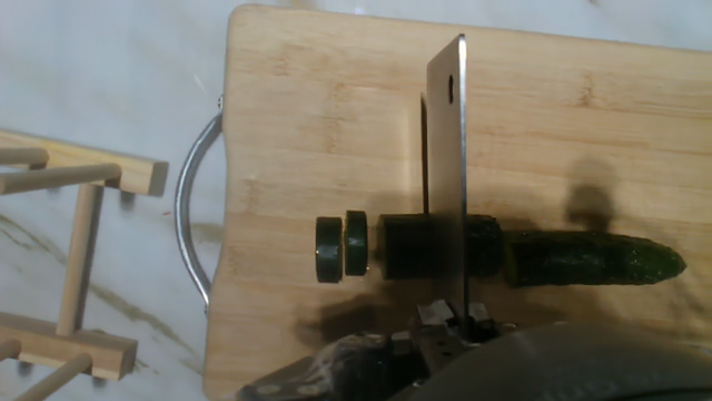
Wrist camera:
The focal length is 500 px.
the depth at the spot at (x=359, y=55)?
The depth of the spot at (x=359, y=55) is 282 mm.

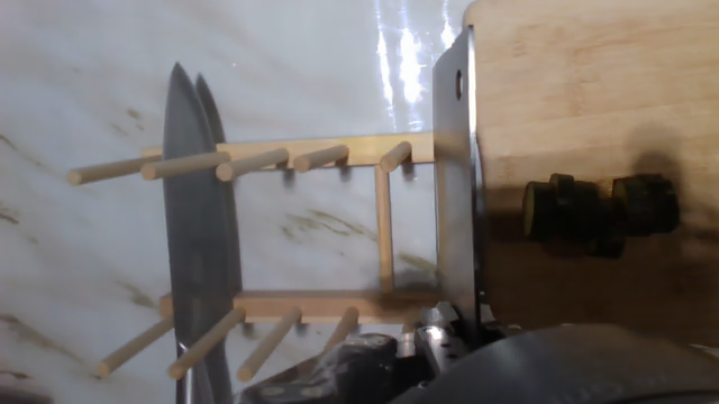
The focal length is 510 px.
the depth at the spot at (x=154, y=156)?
The depth of the spot at (x=154, y=156) is 344 mm.

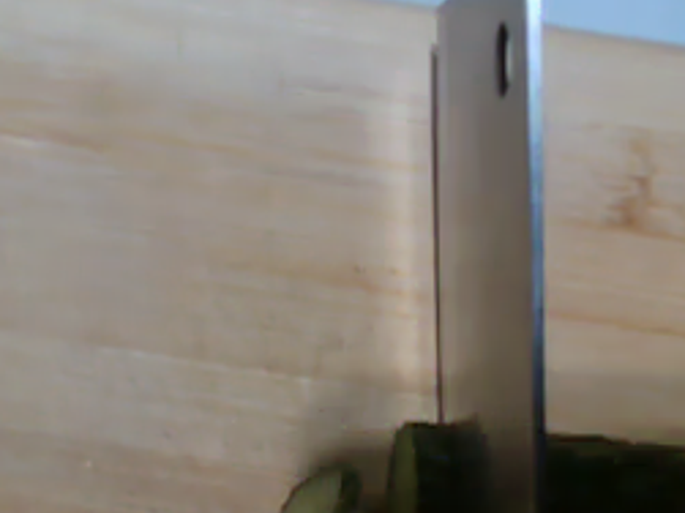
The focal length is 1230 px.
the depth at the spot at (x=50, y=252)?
The depth of the spot at (x=50, y=252) is 248 mm.

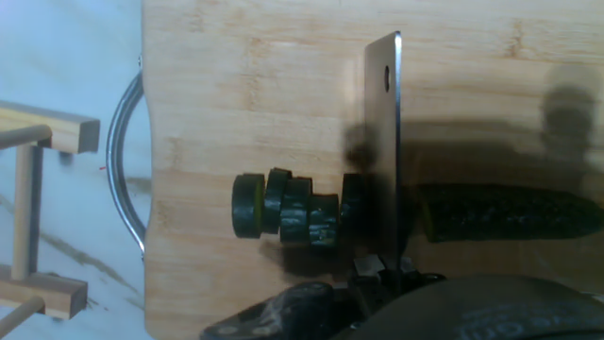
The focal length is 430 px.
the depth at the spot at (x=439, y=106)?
The depth of the spot at (x=439, y=106) is 240 mm.

